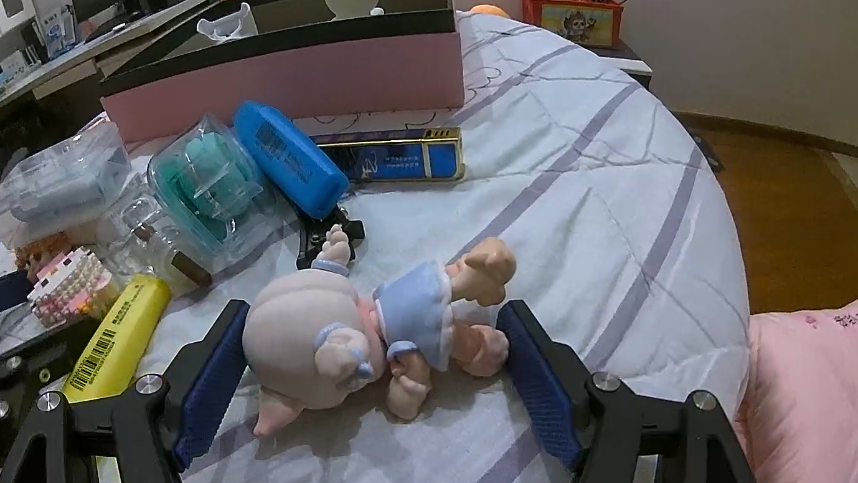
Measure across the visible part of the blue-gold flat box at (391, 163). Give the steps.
True span ≈ 2.3 cm
Endpoints: (390, 131), (393, 182)
Span in pixels = sqrt((393 - 390)^2 + (182 - 131)^2) = 51 px
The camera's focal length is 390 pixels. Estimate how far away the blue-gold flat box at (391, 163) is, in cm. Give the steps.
Distance from the camera = focal length * true span / span in pixels = 390 * 2.3 / 51 = 17.6 cm
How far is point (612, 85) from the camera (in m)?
0.212
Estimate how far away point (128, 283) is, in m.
0.138
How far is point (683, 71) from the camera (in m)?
1.157
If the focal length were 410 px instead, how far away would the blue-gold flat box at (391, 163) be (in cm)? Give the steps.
Distance from the camera = focal length * true span / span in pixels = 410 * 2.3 / 51 = 18.5 cm
